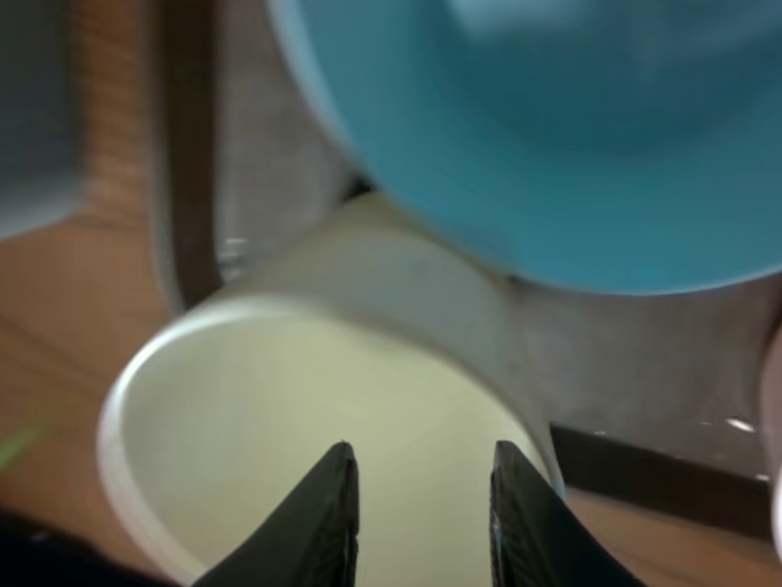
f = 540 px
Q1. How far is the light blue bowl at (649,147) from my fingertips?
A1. ~94mm

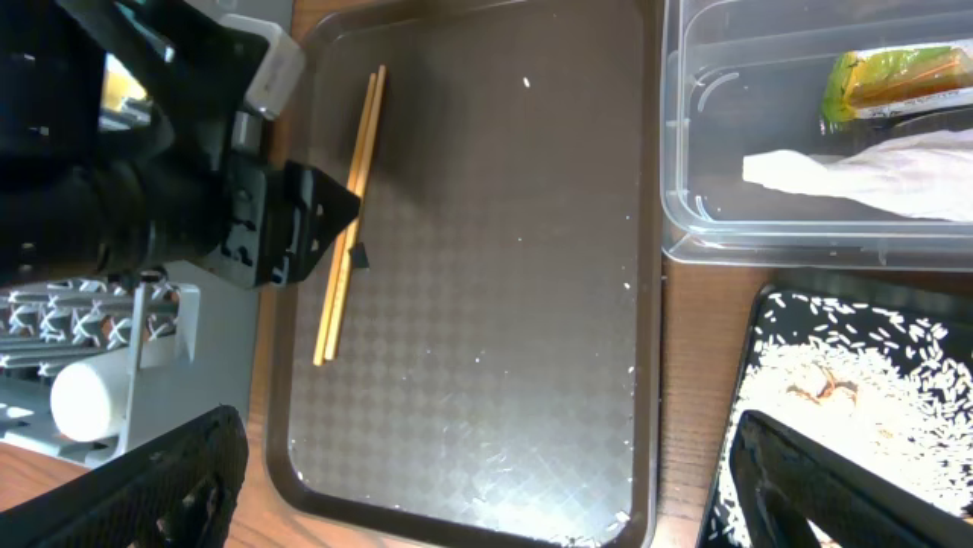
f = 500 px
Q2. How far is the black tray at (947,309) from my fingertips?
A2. ~296mm

